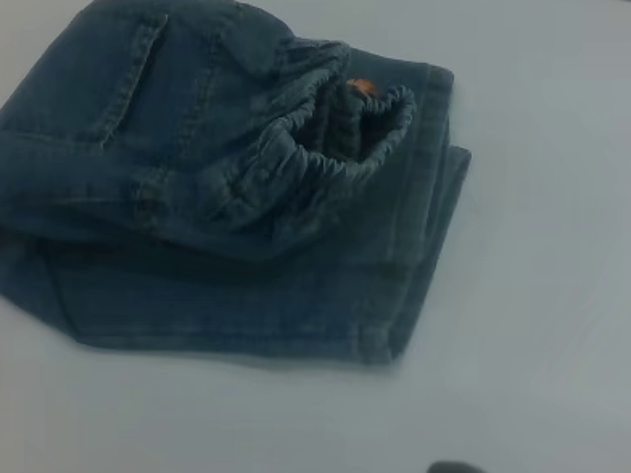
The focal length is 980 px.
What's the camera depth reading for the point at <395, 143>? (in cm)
51.9
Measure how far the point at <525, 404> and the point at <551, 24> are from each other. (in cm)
33.3
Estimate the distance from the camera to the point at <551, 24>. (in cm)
72.4
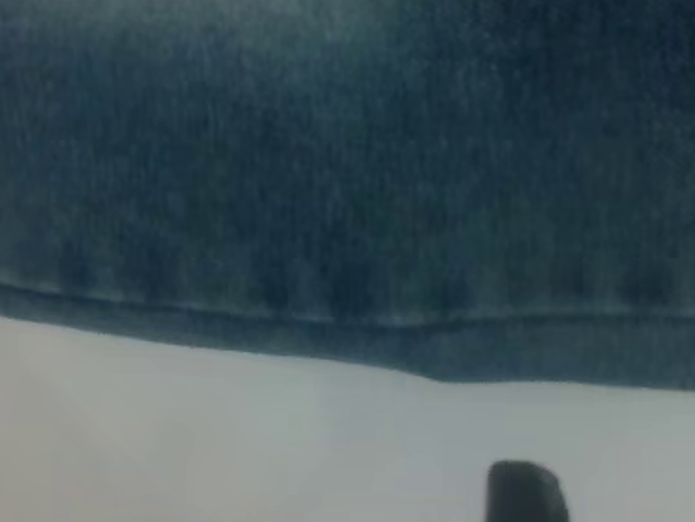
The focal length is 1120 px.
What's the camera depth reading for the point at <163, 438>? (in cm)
26.2
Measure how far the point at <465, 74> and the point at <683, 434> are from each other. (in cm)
7.5
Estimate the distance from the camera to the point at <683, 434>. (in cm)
19.7
